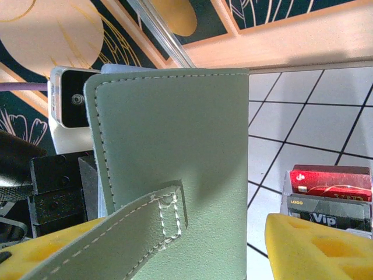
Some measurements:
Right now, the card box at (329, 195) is 0.271 metres from the gripper tips.
